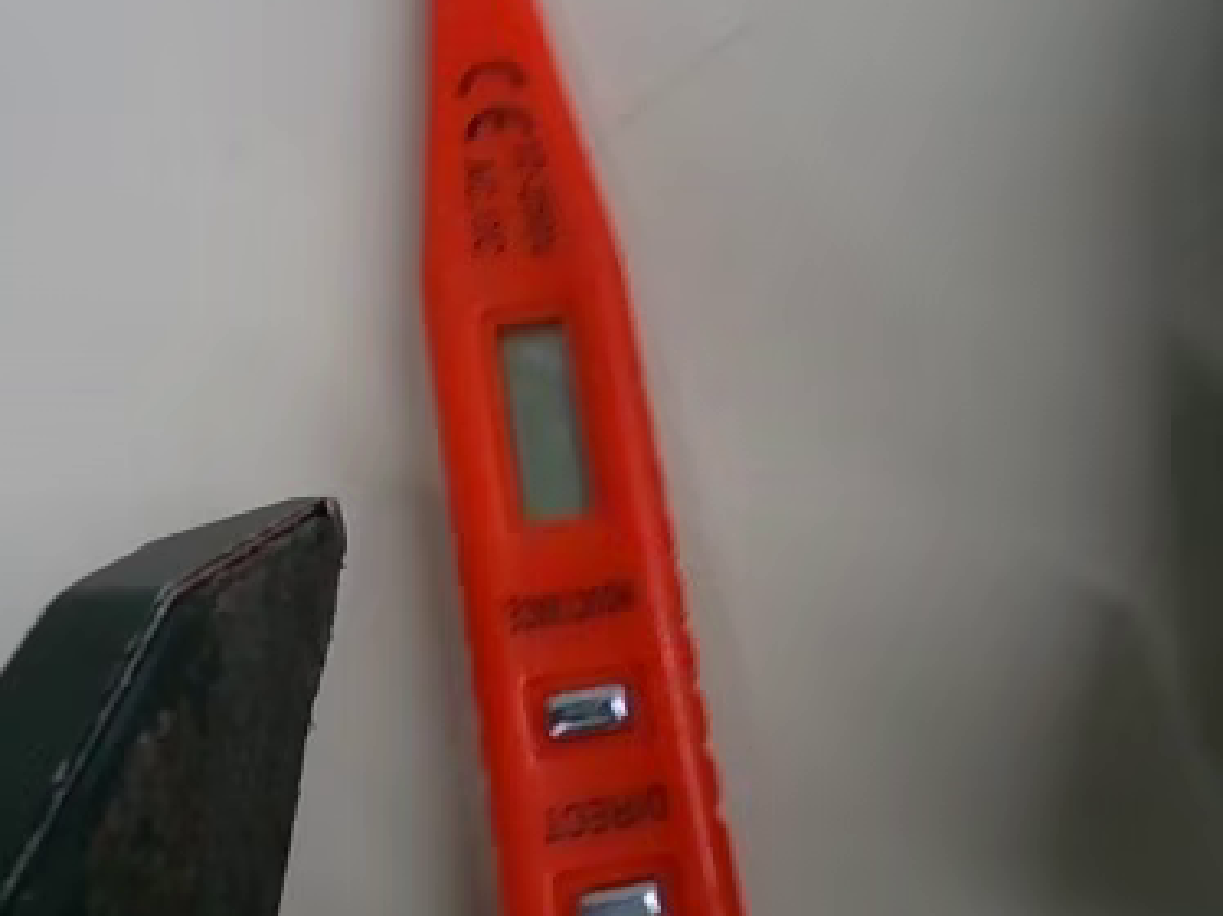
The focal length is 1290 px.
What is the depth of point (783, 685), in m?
0.105
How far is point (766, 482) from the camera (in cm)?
11.0
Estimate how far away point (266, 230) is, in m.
0.114
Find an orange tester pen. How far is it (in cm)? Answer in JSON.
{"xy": [616, 875], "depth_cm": 9.8}
